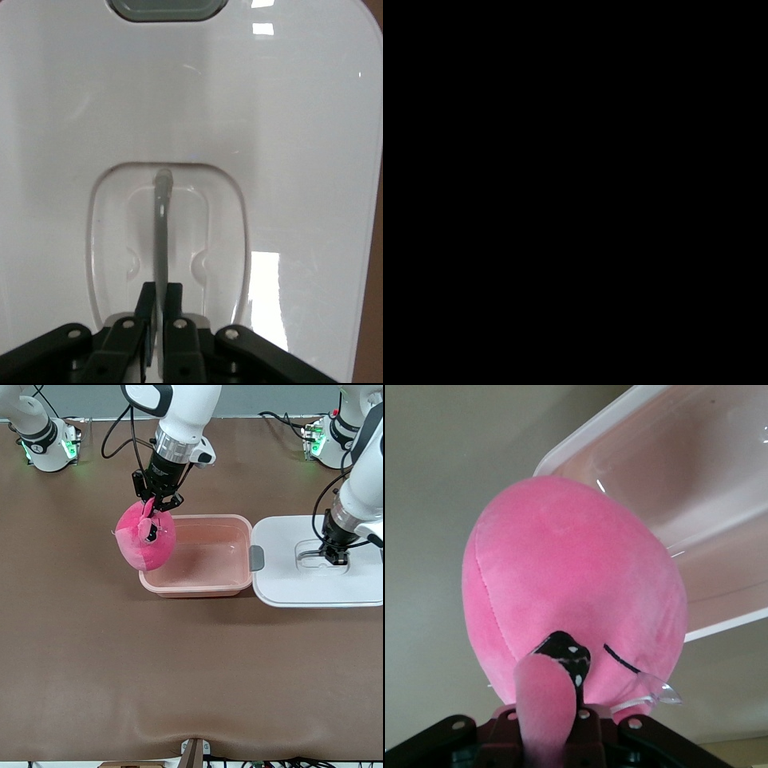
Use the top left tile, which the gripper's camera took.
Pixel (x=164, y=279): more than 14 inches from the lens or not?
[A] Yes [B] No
[B]
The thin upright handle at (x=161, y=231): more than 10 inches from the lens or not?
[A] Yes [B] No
[B]
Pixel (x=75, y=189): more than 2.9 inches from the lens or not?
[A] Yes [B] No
[A]
